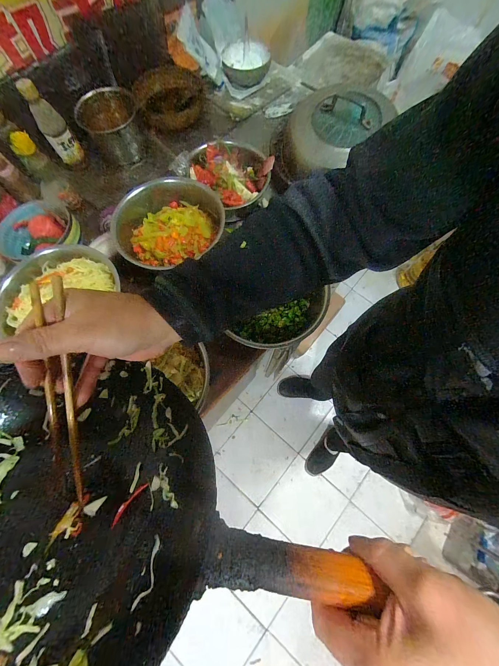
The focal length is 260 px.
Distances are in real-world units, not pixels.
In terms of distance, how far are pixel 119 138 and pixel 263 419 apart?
1.27 m

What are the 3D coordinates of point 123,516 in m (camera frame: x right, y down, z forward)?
(-0.132, 0.192, 0.269)

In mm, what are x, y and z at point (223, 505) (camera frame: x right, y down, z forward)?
(-121, 788, 1172)

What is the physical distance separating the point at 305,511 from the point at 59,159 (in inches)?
63.83

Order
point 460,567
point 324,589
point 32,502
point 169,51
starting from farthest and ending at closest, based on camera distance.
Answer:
point 460,567 > point 169,51 > point 32,502 > point 324,589

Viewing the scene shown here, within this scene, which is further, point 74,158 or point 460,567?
point 460,567

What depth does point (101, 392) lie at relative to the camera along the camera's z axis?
33.9cm

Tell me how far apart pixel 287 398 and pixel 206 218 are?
1051 mm

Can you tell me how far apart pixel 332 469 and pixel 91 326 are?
4.526ft

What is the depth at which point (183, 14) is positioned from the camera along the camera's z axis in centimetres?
70.8

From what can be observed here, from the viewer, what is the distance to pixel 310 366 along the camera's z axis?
4.464ft

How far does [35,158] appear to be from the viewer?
572 millimetres

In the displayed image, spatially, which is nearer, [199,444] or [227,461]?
[199,444]

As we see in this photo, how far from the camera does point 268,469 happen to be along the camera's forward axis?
127.2cm

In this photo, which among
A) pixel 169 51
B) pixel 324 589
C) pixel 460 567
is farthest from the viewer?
pixel 460 567

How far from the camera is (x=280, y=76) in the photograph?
0.92 metres

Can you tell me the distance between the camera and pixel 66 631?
197 millimetres

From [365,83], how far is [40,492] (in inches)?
80.31

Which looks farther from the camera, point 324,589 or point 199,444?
point 199,444

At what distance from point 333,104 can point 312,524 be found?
1547mm

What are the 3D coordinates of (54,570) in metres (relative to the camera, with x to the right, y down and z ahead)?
(-0.171, 0.208, 0.224)

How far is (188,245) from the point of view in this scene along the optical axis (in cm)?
53.3

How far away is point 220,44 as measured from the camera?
83.0 cm
